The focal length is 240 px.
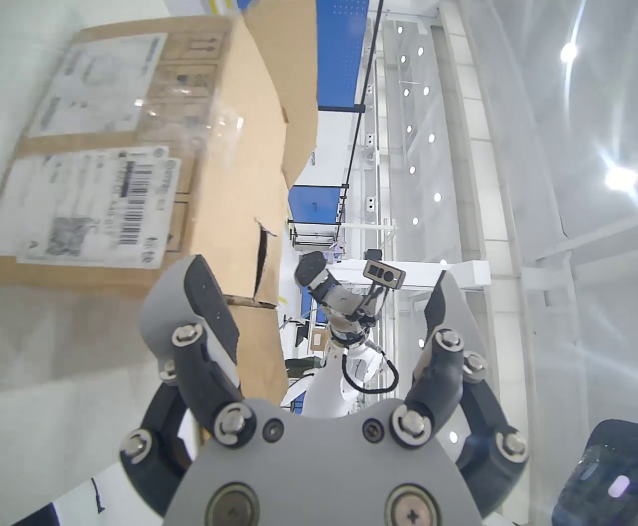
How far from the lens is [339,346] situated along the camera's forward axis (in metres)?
0.41

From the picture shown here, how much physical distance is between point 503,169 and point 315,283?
5.99m

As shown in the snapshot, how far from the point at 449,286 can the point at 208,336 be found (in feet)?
0.33

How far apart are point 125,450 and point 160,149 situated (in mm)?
168

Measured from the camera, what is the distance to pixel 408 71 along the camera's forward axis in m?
6.23

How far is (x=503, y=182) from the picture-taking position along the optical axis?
4747mm

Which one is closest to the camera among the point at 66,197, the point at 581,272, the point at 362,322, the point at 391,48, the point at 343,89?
the point at 66,197

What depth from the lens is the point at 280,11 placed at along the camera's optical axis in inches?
8.34

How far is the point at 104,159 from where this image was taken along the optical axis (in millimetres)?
153

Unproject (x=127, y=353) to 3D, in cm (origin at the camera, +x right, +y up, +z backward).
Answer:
(-25.3, -11.6, -29.1)

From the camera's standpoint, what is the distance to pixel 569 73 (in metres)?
3.16

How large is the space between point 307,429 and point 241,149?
0.21 meters

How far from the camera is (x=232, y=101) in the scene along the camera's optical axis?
18.1cm

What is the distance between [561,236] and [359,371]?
5051mm

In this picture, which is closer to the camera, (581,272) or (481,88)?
(581,272)

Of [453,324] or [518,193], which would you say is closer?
[453,324]

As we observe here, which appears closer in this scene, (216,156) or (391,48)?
(216,156)

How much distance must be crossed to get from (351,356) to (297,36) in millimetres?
446

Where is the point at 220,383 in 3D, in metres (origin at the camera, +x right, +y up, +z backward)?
(-0.030, -0.034, -0.066)

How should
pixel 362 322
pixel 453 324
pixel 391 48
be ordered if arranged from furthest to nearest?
pixel 391 48 → pixel 362 322 → pixel 453 324

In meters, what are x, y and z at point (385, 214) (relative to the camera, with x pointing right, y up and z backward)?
(1.625, 1.315, -6.451)

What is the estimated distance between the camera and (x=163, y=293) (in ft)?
0.26

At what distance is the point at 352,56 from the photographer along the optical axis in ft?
5.96
